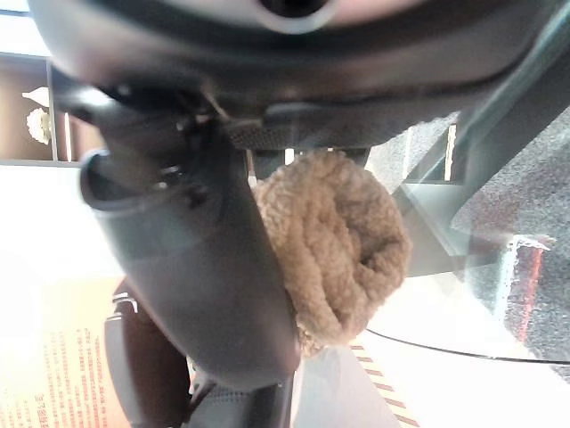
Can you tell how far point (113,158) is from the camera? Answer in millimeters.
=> Point (113,158) sits about 58 mm away.
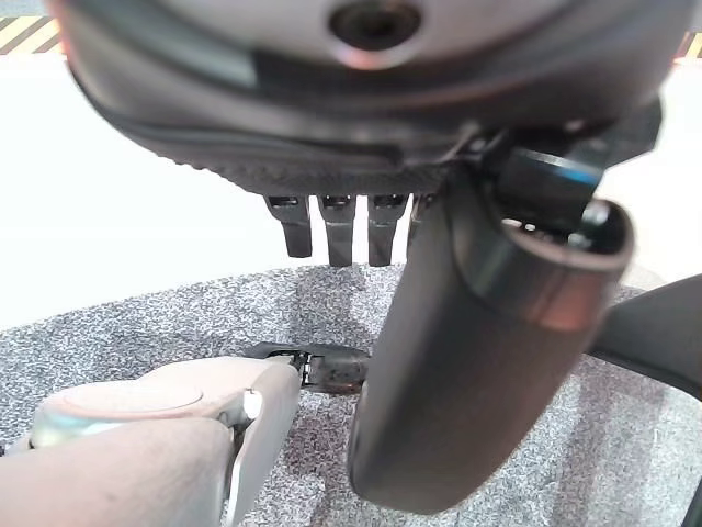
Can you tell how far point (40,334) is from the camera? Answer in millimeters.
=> Point (40,334) sits about 421 mm away.
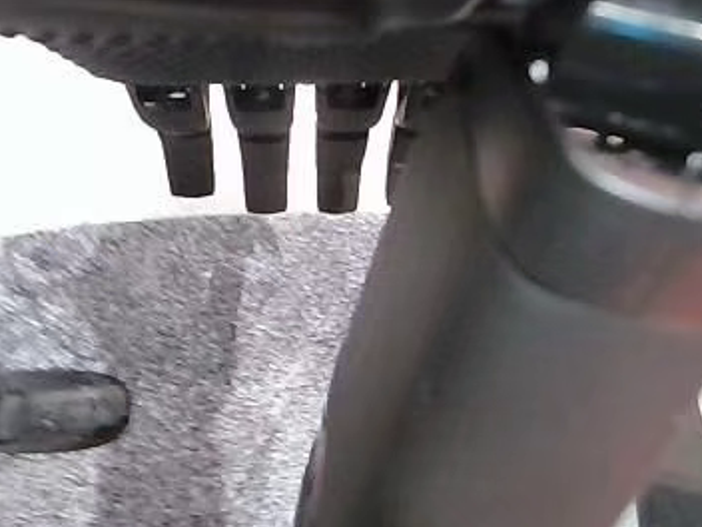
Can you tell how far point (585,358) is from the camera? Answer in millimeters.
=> Point (585,358) sits about 61 mm away.
